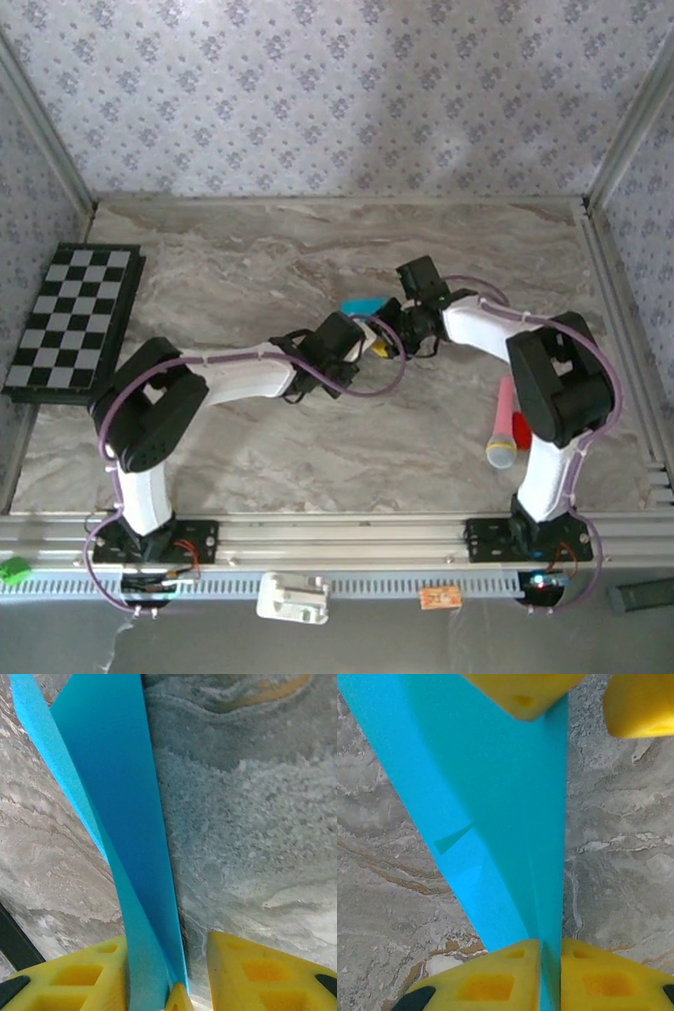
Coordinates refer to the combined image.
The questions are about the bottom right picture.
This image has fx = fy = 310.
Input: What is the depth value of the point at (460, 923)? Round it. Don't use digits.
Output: Twelve centimetres.
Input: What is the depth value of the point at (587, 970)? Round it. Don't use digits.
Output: Seven centimetres.
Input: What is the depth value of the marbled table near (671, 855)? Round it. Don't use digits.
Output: Ten centimetres.
